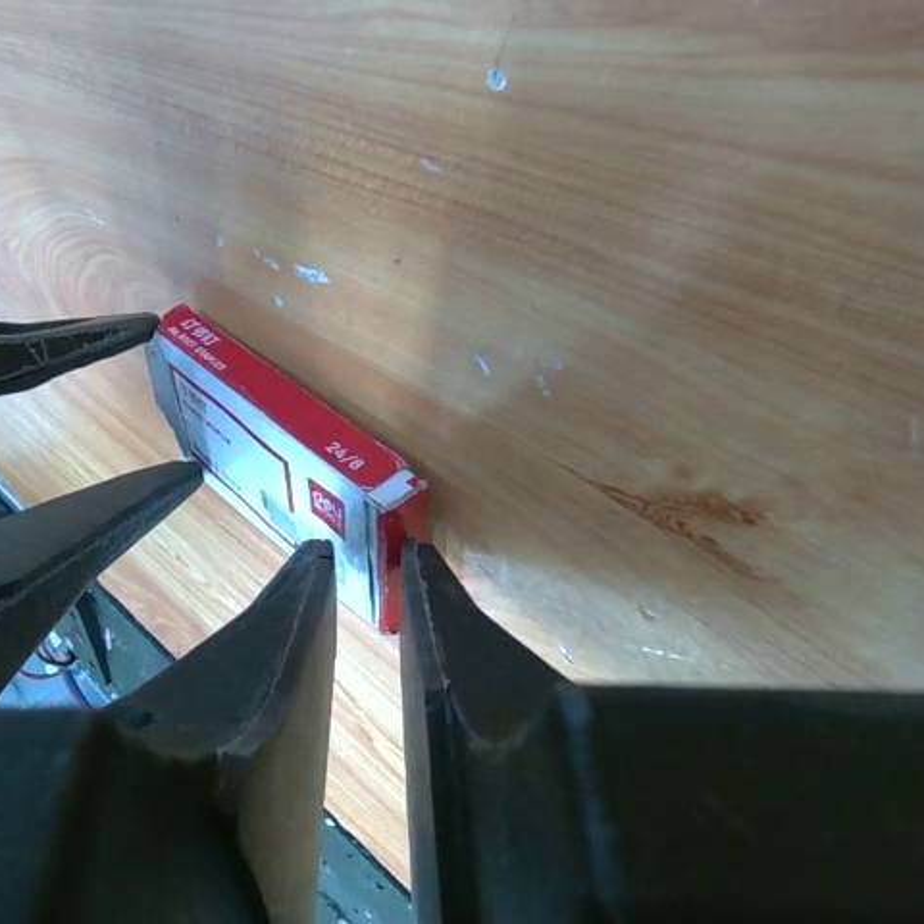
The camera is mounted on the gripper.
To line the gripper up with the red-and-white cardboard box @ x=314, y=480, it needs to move 0.3 cm to the left.
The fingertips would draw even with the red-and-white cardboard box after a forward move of 1.1 cm.
